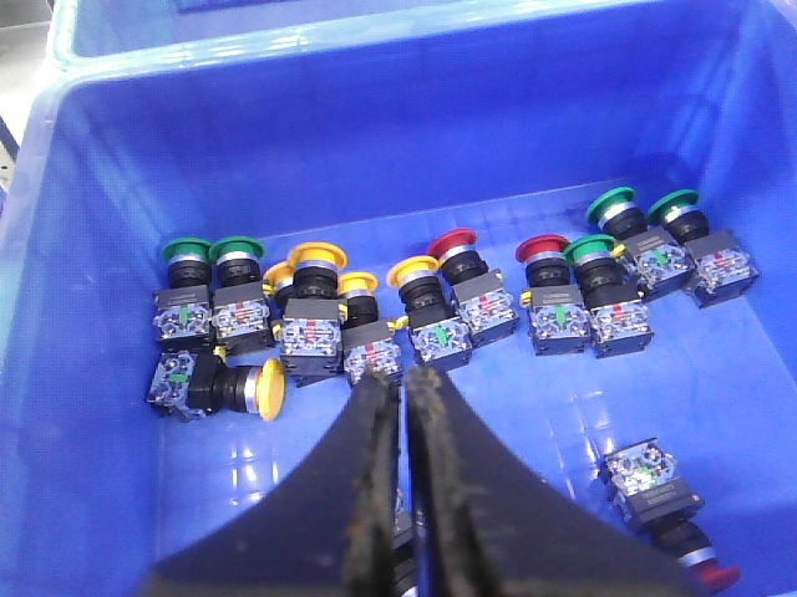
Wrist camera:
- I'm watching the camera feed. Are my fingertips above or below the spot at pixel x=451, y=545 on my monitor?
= above
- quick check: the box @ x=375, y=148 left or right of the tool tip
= left
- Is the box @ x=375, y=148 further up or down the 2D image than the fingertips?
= up
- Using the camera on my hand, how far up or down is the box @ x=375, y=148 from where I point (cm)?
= 0.7 up
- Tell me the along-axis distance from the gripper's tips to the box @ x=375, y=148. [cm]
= 31.0
